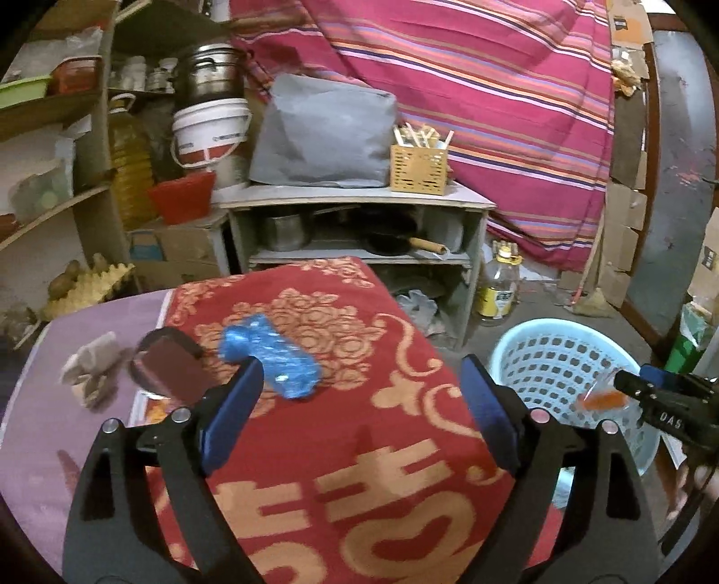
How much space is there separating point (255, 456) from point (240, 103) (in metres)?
1.026

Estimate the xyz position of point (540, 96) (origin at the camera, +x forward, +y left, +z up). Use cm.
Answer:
(79.1, -78.2, 81.7)

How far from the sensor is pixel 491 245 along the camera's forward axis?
120.2 centimetres

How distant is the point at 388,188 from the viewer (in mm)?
778

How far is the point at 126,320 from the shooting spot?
324 mm

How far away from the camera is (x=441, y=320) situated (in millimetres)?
1032

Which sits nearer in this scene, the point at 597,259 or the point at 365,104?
the point at 365,104

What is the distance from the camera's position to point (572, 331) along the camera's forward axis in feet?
0.976

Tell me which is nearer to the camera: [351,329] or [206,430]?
[206,430]

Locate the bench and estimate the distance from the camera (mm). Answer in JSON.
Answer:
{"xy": [359, 471], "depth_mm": 182}

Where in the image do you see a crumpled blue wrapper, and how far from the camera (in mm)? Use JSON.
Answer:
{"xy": [269, 355], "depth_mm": 251}

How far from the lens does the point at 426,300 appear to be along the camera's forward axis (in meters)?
0.944

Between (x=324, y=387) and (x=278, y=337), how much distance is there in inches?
2.73

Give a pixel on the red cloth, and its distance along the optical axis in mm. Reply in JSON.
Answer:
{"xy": [359, 448], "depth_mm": 201}

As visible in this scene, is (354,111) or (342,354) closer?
(342,354)

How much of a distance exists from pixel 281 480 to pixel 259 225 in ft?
2.680

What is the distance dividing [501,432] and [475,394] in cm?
2.4

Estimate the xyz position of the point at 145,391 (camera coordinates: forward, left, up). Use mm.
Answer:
(229, 243, -120)

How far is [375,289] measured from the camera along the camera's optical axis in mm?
412

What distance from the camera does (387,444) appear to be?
0.204m
